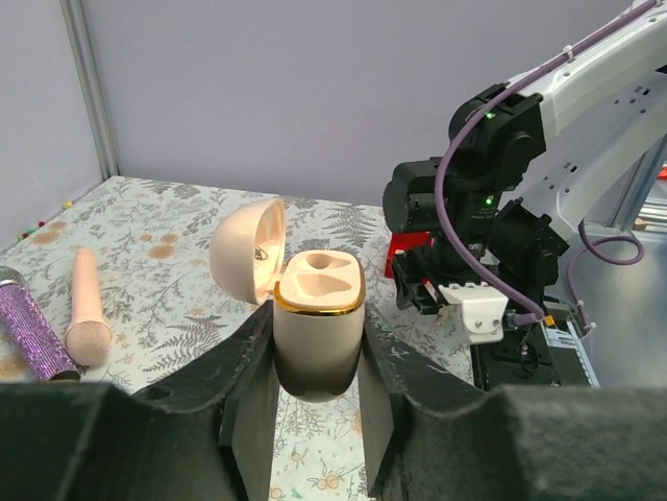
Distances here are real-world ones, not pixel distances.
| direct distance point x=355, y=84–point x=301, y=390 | 0.763m |
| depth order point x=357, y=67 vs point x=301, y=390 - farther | point x=357, y=67 |
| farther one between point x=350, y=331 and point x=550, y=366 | point x=550, y=366 |
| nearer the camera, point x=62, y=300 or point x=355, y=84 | point x=62, y=300 |
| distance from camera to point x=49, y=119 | 0.774m |
